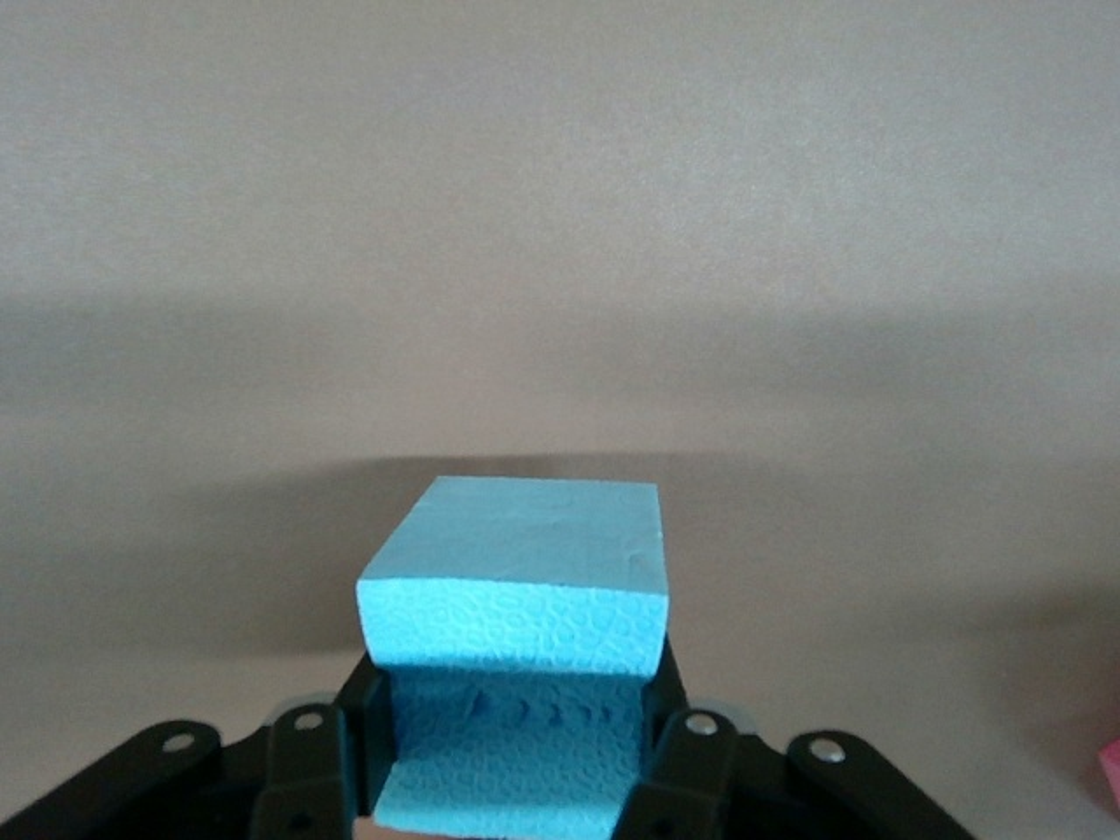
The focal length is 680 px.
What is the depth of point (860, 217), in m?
0.237
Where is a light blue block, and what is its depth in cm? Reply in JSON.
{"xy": [515, 595], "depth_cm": 12.9}
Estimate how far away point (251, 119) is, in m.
0.196
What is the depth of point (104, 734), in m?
0.231
